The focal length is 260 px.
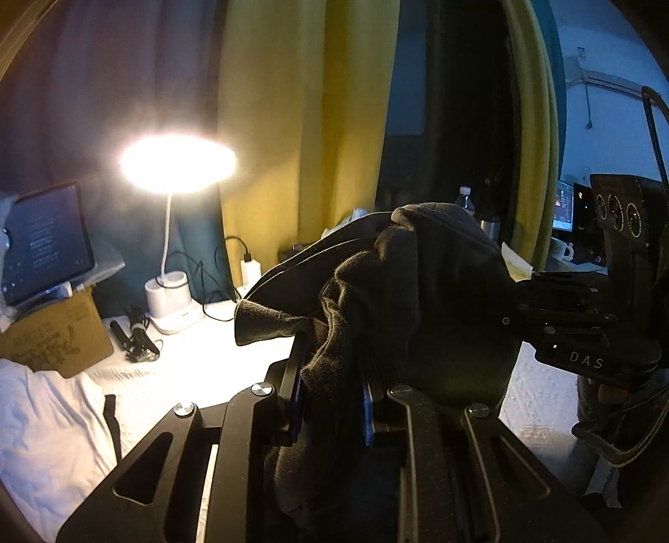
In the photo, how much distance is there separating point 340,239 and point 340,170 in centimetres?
37.8

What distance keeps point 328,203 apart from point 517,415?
515mm

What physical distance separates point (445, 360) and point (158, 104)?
0.462 m

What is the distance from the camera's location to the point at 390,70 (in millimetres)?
366

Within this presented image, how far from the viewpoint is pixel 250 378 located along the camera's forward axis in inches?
12.13

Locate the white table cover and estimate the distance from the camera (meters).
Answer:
[201, 367], 0.311 meters

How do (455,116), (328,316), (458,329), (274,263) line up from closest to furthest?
1. (328,316)
2. (458,329)
3. (274,263)
4. (455,116)

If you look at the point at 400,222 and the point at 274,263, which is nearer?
the point at 400,222

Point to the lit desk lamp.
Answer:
(178, 163)

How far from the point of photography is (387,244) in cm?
12.9

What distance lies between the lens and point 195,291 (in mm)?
460

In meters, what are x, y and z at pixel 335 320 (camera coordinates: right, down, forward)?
(0.001, 0.021, 0.109)

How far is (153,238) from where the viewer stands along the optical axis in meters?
0.358

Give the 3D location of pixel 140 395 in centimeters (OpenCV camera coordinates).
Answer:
(-25.8, 16.3, 23.7)

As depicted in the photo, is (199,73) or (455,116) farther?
(455,116)

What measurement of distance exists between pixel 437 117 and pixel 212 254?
0.923 m

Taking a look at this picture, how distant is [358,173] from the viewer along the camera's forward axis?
0.473 meters

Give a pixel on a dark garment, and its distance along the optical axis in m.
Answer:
(397,293), 0.126 m

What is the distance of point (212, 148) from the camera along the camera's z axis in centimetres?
27.9

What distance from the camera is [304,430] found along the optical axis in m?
0.083
